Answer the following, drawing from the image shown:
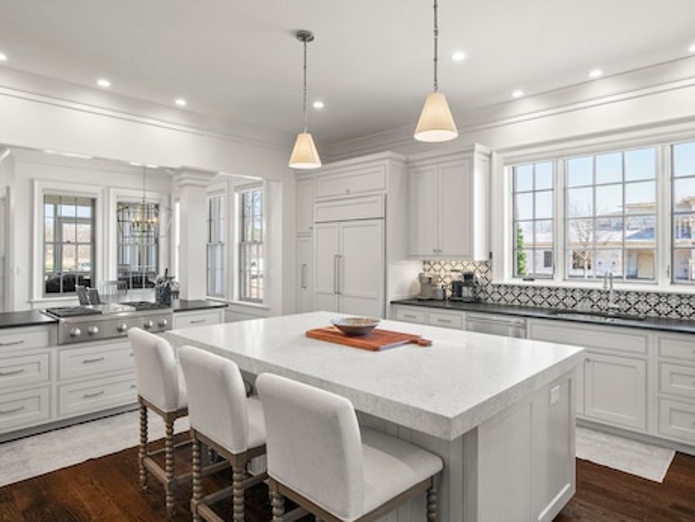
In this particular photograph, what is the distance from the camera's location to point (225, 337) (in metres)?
2.72

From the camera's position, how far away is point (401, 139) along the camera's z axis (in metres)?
5.50

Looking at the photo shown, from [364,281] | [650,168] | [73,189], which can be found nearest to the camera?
[650,168]

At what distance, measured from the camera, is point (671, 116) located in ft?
11.9

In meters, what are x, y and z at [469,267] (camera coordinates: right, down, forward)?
(1.35, 0.07, 5.04)

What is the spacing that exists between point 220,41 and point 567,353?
10.2ft

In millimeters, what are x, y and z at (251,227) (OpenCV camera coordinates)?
(-1409, -500, 6725)

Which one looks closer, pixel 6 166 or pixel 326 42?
pixel 326 42

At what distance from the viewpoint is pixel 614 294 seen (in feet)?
13.2

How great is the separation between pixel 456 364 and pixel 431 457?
45cm

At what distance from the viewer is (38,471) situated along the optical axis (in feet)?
10.2

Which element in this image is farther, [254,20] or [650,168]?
[650,168]

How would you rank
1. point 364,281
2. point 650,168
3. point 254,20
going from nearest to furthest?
point 254,20 → point 650,168 → point 364,281

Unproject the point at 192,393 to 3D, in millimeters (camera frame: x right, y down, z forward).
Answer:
(-754, 641, 2254)

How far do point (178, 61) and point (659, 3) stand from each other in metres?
3.43

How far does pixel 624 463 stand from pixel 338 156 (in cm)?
470

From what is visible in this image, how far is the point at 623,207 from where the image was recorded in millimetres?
4049

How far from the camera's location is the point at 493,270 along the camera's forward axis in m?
4.77

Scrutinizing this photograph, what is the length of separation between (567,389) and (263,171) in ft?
14.4

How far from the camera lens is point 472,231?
182 inches

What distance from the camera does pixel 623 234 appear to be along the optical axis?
4060 millimetres

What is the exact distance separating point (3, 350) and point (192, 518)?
2169 mm

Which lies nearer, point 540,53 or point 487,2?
point 487,2
